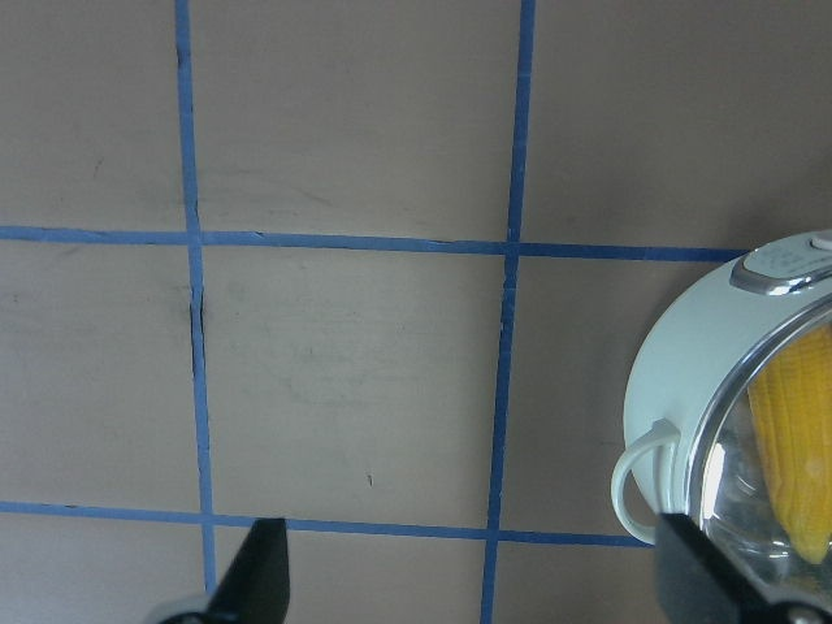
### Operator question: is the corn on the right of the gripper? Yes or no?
Yes

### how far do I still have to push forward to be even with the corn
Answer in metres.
Depth-wise, along the approach, the corn lies in front of the fingers by 0.208 meters.

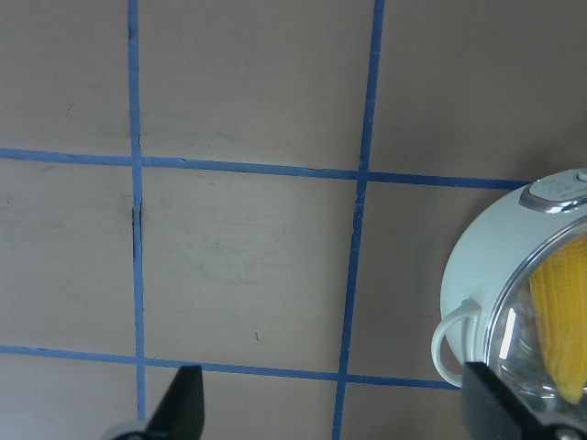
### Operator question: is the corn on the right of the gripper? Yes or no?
Yes

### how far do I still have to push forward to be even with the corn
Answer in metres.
Depth-wise, along the approach, the corn lies in front of the fingers by 0.205 meters.

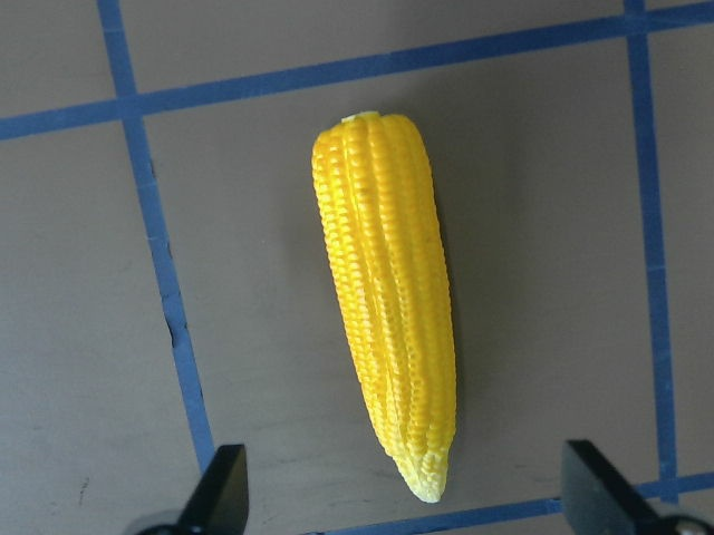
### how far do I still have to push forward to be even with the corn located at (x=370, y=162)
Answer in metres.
Depth-wise, along the approach, the corn lies in front of the fingers by 0.048 meters.

